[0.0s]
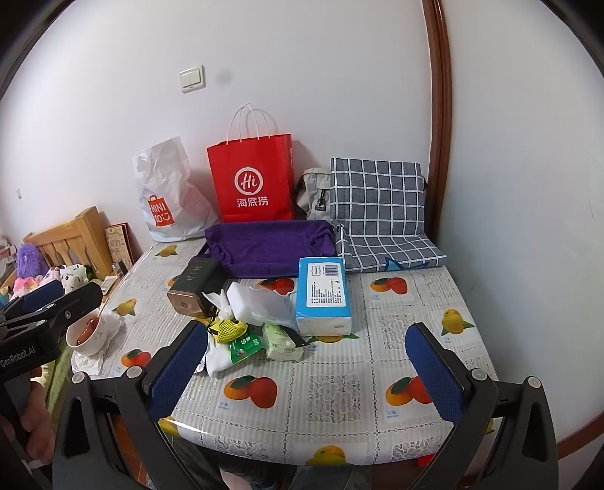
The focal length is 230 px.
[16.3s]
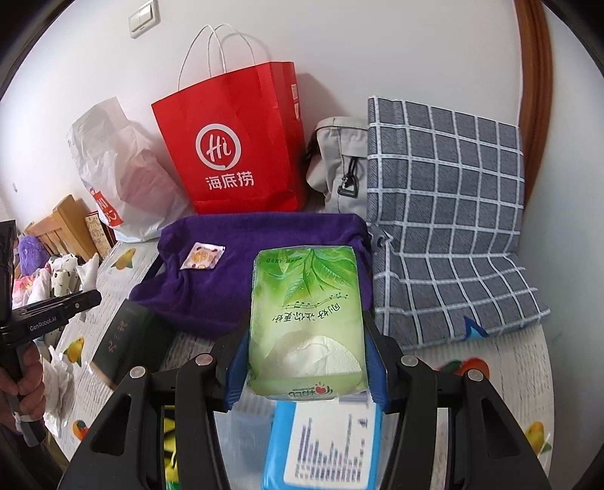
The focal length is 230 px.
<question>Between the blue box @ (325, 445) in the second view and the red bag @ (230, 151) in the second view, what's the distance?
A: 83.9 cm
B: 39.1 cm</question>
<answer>B</answer>
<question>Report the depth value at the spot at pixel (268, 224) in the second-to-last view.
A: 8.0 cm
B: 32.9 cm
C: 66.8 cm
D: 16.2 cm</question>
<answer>C</answer>
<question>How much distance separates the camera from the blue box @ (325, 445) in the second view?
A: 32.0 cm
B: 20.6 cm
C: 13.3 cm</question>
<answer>C</answer>
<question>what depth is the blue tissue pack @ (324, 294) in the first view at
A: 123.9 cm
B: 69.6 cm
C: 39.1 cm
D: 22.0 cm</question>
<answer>C</answer>
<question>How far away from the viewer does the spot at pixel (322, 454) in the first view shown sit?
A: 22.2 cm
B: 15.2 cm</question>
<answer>A</answer>
